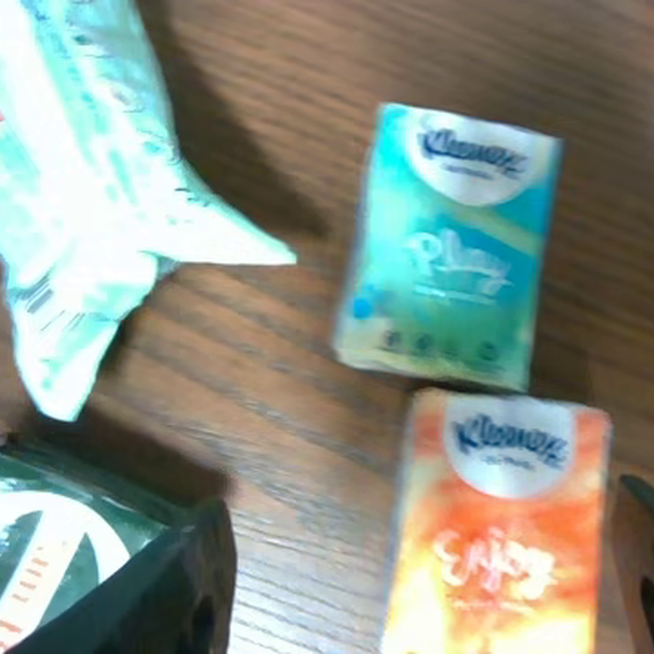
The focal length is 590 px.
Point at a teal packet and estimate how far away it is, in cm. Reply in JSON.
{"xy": [438, 309], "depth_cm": 15.3}
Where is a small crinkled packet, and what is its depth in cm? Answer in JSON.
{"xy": [504, 489], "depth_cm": 14.4}
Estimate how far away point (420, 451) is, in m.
0.148
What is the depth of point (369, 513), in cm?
17.3
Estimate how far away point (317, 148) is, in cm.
19.0
